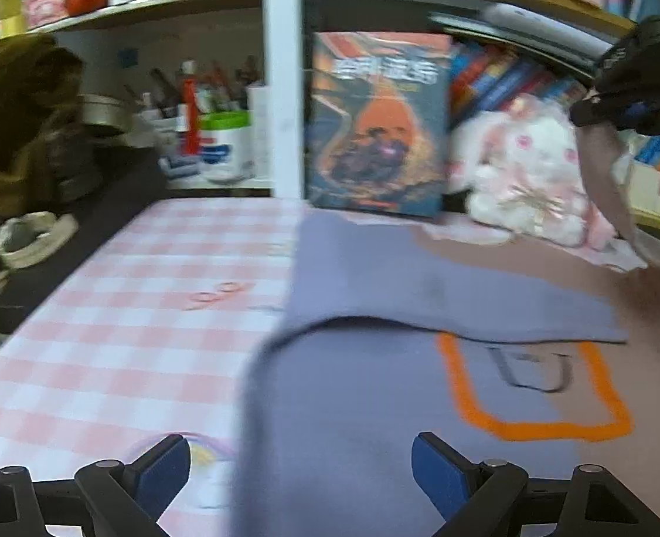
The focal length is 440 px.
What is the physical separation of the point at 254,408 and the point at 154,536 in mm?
181

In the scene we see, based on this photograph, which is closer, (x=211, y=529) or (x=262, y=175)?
(x=211, y=529)

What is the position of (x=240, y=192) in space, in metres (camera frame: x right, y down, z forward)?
(-0.132, -0.115, 0.638)

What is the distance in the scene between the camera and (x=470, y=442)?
0.224m

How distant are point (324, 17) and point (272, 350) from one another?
66.6 cm

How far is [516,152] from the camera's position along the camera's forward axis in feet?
1.580

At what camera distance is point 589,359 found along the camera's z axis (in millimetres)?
295

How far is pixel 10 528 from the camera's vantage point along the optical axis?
0.169 feet

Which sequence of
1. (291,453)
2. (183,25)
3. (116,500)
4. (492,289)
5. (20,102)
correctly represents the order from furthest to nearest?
(183,25), (20,102), (492,289), (291,453), (116,500)

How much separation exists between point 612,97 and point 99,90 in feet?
2.723

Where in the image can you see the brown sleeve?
(605, 189)

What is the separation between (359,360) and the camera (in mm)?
285

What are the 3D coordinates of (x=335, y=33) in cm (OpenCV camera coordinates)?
(1.1, -30.0, 50.0)

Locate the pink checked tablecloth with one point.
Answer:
(136, 330)

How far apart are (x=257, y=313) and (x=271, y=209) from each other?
236mm

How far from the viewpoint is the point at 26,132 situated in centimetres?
42.3

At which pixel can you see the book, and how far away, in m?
(379, 123), 0.510 m

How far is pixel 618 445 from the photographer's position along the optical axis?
218 millimetres

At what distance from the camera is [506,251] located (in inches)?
17.52

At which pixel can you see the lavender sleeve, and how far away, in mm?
(446, 306), 339 mm

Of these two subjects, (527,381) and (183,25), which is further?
(183,25)
